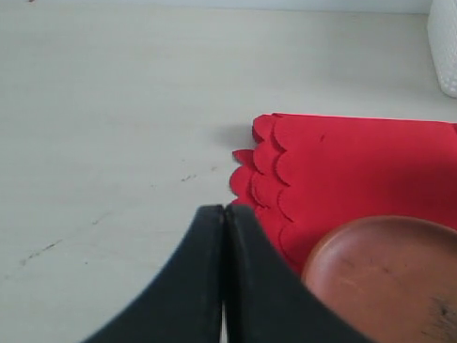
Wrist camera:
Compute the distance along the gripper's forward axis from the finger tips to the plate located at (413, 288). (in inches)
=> 5.2 in
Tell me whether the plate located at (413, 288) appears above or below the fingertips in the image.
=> Below
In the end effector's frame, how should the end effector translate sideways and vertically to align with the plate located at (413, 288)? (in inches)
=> Right 4.5 in; down 5.1 in
